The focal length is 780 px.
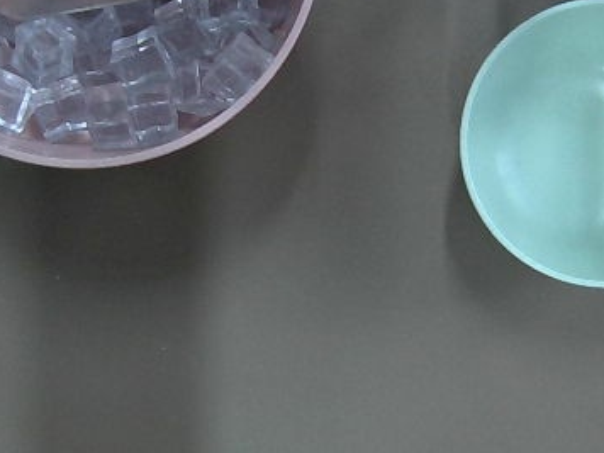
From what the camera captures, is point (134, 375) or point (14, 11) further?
point (134, 375)

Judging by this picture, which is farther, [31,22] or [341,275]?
[341,275]

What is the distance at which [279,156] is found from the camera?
422 mm

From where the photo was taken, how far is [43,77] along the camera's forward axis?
0.369 meters

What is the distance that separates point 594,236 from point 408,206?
3.88 inches

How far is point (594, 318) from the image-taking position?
416 millimetres

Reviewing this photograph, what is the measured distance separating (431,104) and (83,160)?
19.0cm

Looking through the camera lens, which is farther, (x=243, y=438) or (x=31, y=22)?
(x=243, y=438)

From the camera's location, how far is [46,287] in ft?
1.370

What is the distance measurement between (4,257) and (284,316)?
0.497 feet

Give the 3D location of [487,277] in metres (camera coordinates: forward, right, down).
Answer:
(0.418, 0.100, 0.027)

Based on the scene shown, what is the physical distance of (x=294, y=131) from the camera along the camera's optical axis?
0.423 meters

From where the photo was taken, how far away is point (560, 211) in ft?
1.359

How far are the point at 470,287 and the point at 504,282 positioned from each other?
0.018m

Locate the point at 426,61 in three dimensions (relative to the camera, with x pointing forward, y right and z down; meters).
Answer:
(0.425, 0.067, -0.089)

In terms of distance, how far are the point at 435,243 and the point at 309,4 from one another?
0.151 m

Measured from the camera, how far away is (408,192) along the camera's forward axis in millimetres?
421

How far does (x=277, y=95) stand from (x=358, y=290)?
114mm

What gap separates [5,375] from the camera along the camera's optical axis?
41.5cm

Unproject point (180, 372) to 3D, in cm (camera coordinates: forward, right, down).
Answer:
(41.5, -6.4, 7.7)

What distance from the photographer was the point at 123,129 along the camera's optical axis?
37.4 cm
